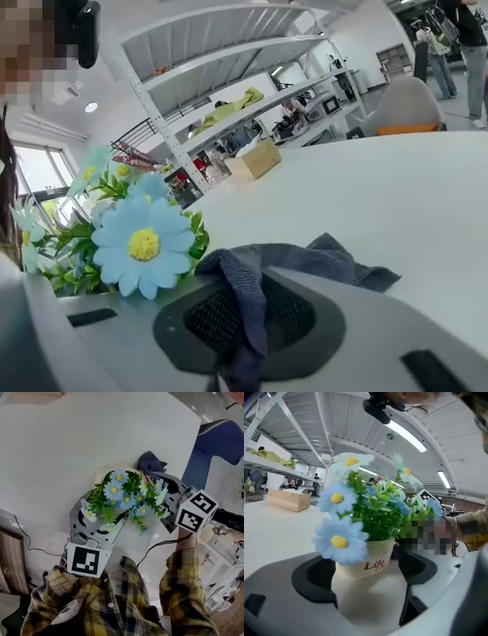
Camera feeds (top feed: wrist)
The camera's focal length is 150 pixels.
So how far away from us is the point at 262,172 in this picture (centimetres)?
45 centimetres.
Camera-to-point at 147,136 range (centimetres)?
610 centimetres.
Which is further off, the point at 207,110 or the point at 324,152?
The point at 207,110.
distance the point at 147,136 and the point at 262,172
In centimetres, please.
765 centimetres.
what depth is the point at 115,134 at
In centimetres, please.
545 centimetres.
